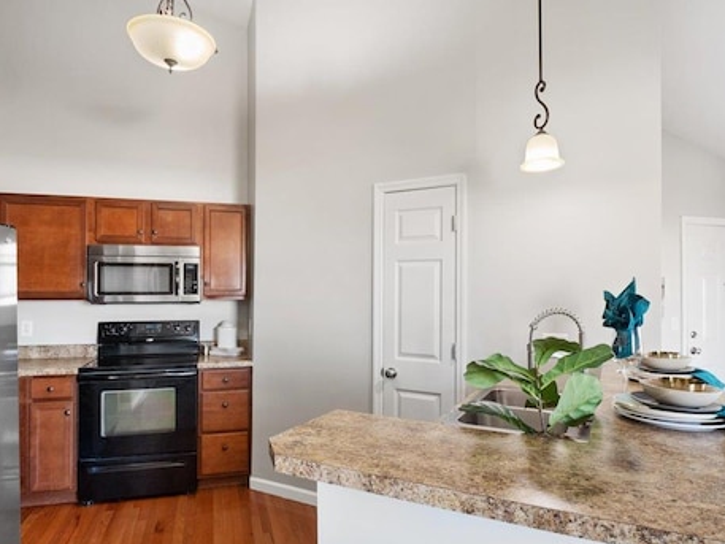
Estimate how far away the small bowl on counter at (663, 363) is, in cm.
160.9
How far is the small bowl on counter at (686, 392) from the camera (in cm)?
126.2
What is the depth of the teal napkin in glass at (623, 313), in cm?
188.8
